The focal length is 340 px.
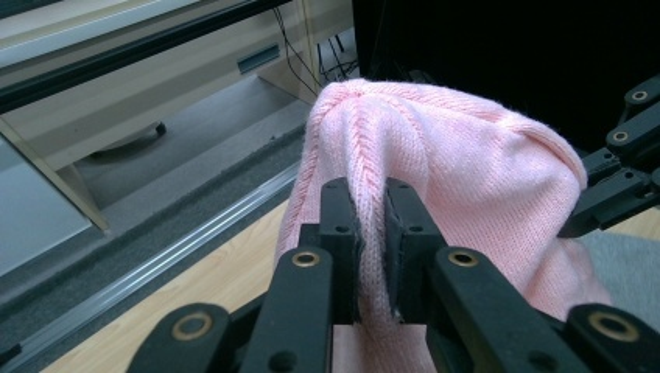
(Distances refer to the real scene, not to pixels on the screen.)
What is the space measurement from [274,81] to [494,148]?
1.98m

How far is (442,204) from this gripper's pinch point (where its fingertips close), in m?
0.05

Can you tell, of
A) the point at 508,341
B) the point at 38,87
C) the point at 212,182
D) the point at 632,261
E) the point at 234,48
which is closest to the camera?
the point at 508,341

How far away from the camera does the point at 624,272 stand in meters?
0.43

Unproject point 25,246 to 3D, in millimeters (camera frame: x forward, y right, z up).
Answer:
(1179, -1072, -210)

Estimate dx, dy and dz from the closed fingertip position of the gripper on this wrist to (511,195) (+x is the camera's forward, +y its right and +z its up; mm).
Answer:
(27, 66, 4)

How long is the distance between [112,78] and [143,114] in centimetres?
16.2

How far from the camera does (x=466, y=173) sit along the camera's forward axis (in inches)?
5.33

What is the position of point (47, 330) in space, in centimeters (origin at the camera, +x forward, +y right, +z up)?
(108.4, -91.5, -46.5)

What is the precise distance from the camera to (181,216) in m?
1.37

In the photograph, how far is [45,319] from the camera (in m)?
1.12

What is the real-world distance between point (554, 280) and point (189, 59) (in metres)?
1.39

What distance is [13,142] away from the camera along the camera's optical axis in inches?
40.24

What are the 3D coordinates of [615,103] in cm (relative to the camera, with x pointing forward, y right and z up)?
(106.2, 90.3, 26.5)

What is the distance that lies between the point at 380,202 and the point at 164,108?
55.42 inches

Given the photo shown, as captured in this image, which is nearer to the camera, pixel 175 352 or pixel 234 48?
pixel 175 352

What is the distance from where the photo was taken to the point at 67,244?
4.166ft

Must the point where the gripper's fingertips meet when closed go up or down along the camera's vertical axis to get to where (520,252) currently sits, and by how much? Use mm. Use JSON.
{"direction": "down", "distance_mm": 21}

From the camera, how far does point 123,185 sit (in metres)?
1.53

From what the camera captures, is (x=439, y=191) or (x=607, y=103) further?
(x=607, y=103)

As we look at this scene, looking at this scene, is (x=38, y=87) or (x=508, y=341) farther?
(x=38, y=87)

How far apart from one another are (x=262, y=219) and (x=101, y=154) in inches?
62.27

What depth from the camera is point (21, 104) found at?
747 mm

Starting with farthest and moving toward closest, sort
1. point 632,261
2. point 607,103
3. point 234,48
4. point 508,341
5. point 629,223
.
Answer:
1. point 234,48
2. point 607,103
3. point 629,223
4. point 632,261
5. point 508,341

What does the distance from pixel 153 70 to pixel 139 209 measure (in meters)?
0.58

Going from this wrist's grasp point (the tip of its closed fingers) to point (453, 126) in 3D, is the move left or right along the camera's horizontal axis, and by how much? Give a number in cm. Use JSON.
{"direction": "right", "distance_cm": 4.2}

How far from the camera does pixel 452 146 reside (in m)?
0.13
